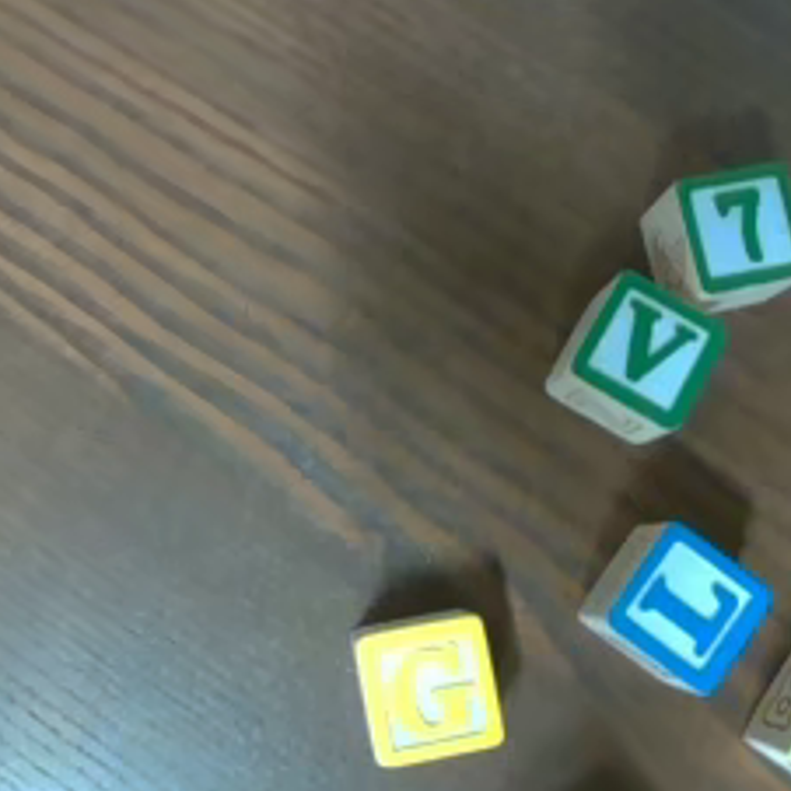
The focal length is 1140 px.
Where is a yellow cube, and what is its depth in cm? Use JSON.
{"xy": [421, 656], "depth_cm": 26.3}
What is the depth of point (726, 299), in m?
0.283
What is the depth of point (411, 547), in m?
0.296
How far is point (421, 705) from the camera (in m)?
0.261
